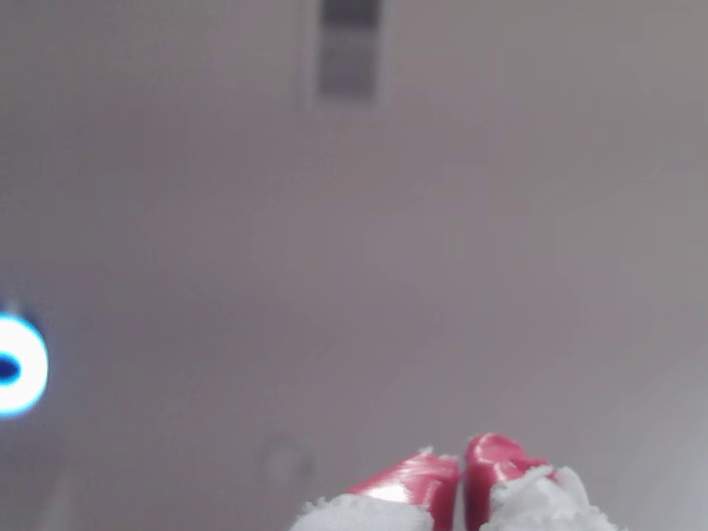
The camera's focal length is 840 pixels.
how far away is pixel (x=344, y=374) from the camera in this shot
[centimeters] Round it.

95 centimeters

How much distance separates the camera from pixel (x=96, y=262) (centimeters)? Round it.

93 centimeters

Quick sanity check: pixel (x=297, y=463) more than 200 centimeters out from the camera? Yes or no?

no

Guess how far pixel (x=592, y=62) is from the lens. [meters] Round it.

0.80 meters

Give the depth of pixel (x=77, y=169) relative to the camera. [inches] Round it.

35 inches

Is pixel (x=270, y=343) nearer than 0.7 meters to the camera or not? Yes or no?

no

